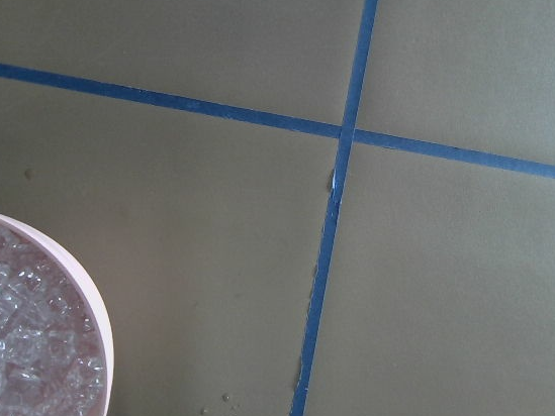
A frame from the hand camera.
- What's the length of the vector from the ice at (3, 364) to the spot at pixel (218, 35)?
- Straight line: 27.6 cm.
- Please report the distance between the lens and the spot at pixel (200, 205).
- Somewhere near 36.1 cm.
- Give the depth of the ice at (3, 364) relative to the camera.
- 31.0 cm from the camera.
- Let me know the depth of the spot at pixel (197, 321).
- The depth is 36.5 cm.
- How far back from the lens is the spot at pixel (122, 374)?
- 36.2 cm, roughly.
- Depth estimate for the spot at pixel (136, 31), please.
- The camera is 35.1 cm from the spot at pixel (136, 31).
